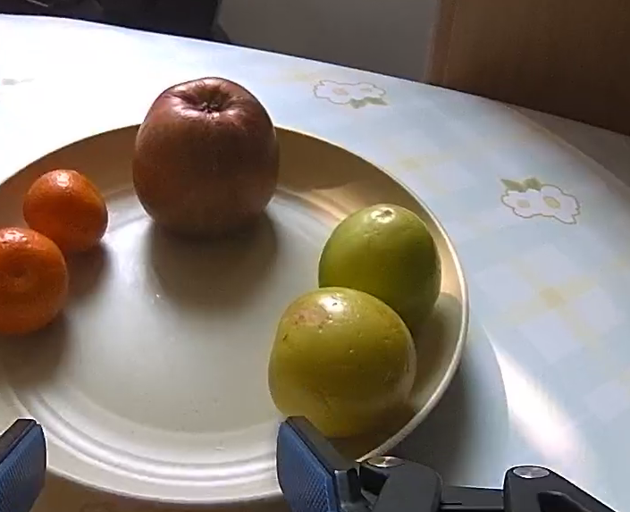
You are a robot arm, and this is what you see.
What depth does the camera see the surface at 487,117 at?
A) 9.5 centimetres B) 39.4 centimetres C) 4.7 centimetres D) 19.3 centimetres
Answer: B
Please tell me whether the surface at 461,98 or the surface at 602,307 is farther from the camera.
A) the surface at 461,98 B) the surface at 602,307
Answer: A
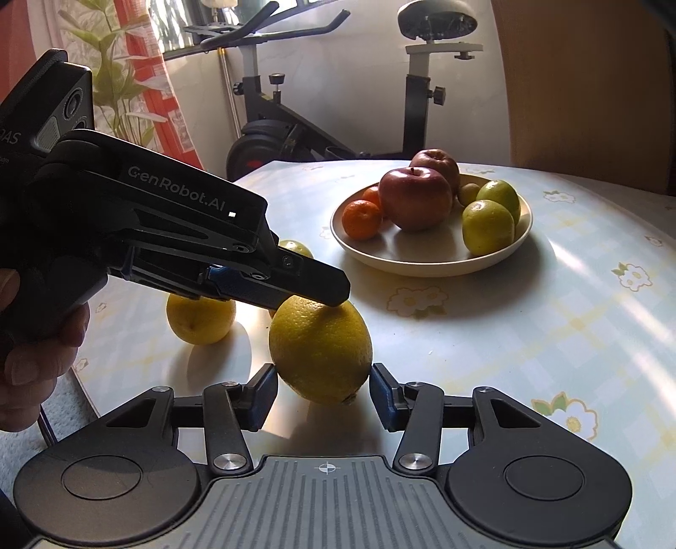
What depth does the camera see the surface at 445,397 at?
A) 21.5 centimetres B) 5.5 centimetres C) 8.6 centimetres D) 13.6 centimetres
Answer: C
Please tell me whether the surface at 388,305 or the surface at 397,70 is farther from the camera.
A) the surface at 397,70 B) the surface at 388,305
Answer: A
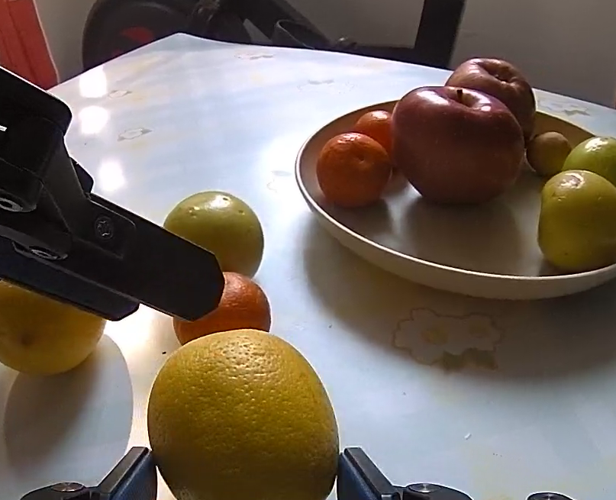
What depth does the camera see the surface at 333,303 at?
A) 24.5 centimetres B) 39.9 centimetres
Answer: A
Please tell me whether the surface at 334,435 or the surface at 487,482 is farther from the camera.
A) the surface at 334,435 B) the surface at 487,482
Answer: B
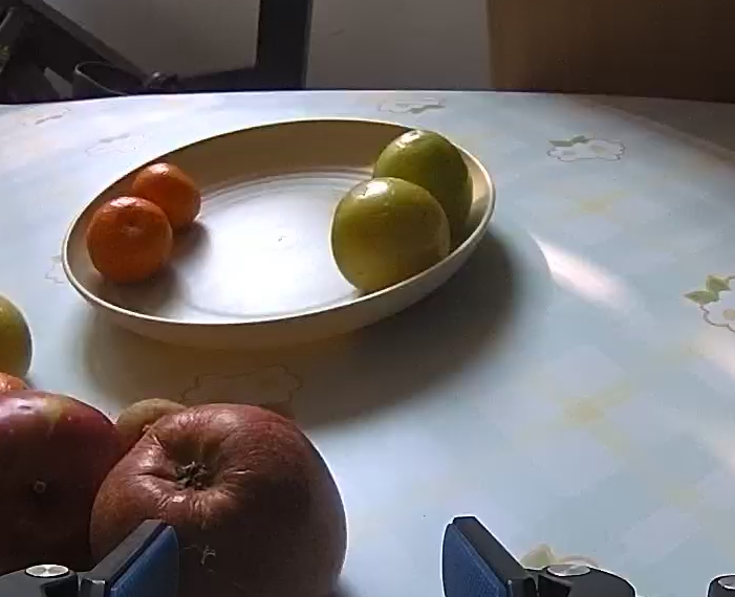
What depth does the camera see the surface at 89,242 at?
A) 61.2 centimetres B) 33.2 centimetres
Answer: B
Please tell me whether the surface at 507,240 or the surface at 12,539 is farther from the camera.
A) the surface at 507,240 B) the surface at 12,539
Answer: A
